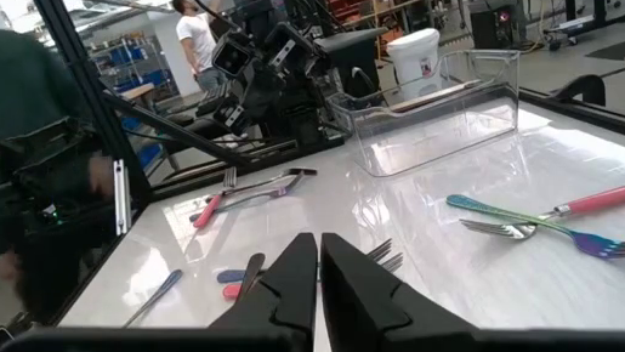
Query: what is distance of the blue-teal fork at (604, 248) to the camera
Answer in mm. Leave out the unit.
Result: 318
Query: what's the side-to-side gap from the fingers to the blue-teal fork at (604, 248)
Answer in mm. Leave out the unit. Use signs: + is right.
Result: 254
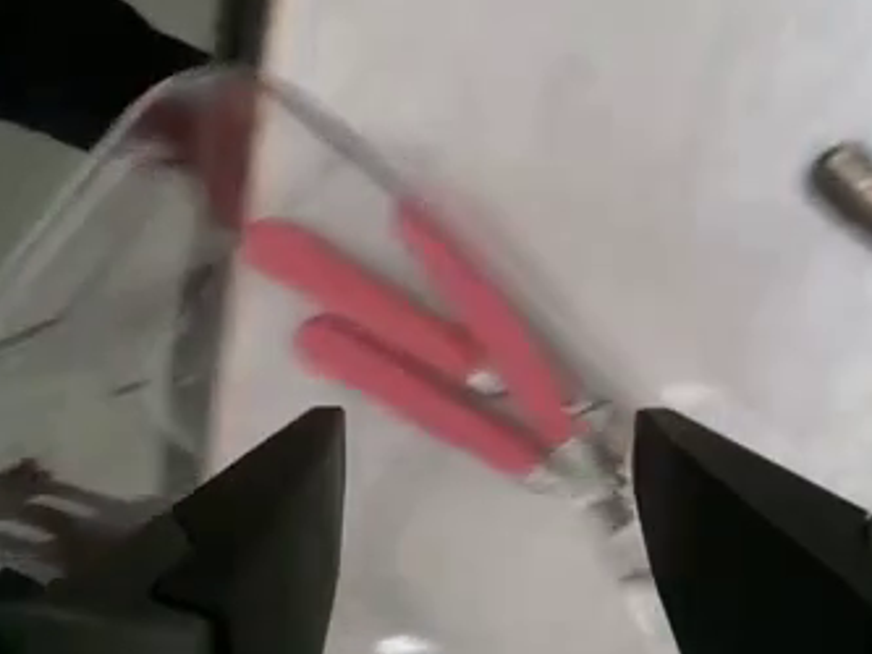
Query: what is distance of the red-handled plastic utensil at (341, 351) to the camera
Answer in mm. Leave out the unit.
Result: 317
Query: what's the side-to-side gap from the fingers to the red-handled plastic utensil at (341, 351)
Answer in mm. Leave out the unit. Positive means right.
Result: -40
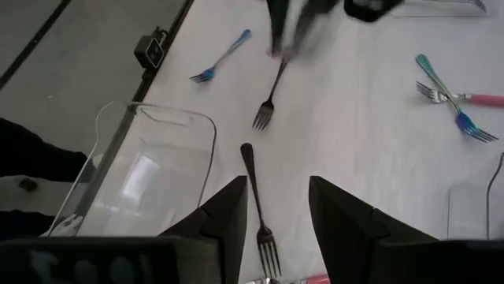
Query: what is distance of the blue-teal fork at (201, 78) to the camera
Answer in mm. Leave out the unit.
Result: 502
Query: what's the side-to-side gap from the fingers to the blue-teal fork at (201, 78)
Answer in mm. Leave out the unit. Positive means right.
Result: -120
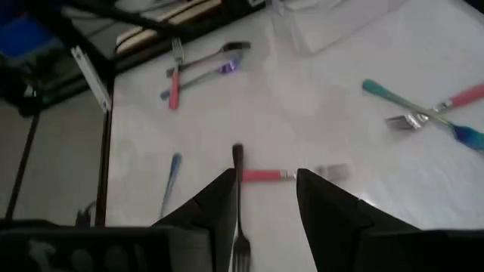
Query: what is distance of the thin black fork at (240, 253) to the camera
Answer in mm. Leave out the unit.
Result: 337
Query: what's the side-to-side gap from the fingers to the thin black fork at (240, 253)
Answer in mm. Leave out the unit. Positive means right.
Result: -19
